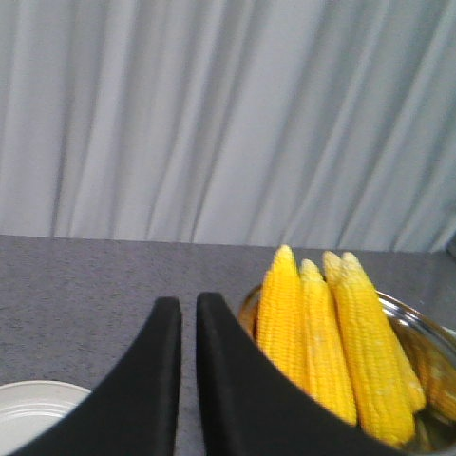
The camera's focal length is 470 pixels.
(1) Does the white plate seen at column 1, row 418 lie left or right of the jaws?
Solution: Left for the white plate seen at column 1, row 418.
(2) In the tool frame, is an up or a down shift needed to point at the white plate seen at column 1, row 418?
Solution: It's down.
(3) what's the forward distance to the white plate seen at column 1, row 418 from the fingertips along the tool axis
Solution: That'd be 23.8 cm.
